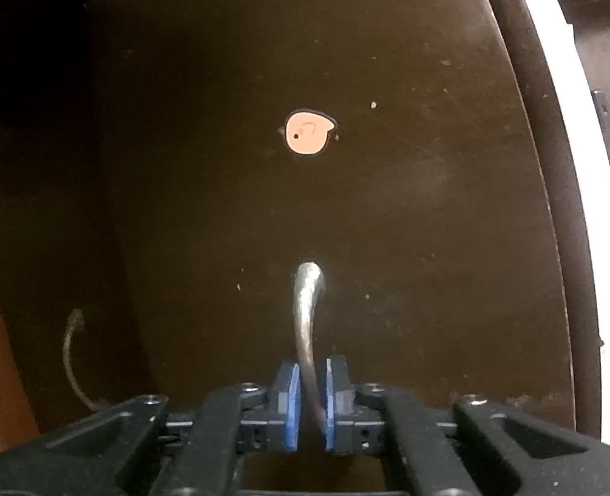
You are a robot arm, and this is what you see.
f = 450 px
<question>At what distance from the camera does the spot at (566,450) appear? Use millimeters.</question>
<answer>67 mm</answer>
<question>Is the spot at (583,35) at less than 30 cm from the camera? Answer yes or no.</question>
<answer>No</answer>
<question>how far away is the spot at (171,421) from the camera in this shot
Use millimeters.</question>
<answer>96 mm</answer>
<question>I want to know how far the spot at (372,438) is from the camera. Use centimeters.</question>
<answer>9.4 cm</answer>
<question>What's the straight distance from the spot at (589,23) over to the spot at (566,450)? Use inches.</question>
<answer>21.6 in</answer>
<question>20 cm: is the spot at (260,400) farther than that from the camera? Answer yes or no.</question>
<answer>No</answer>
